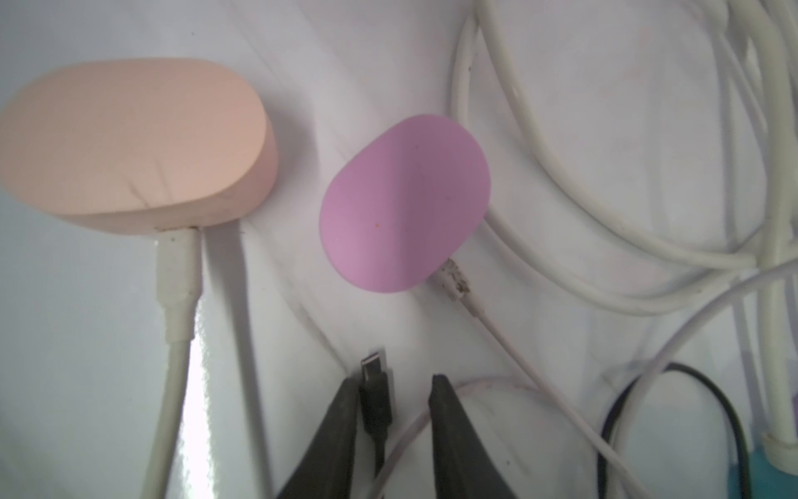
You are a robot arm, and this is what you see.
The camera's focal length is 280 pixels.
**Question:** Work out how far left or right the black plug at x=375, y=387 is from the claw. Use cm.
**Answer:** 0.5 left

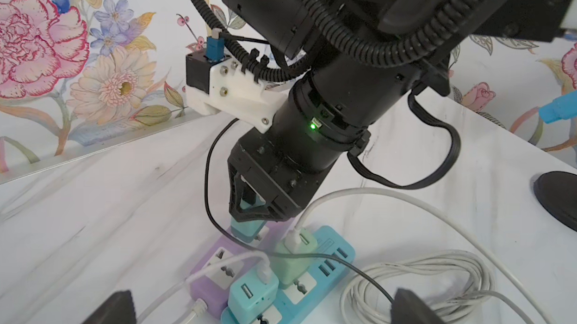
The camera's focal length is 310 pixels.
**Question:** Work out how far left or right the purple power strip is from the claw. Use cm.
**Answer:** 5.2 left

